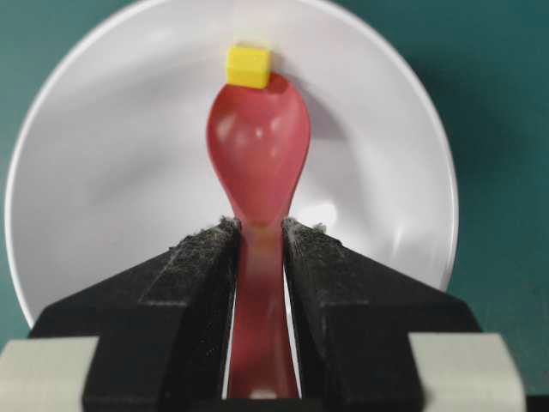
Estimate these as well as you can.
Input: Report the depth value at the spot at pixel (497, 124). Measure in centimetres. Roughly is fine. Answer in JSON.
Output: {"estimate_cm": 24}
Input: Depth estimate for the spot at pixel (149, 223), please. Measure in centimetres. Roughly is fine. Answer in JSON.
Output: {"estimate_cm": 23}
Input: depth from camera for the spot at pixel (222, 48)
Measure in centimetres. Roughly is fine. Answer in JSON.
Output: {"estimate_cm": 21}
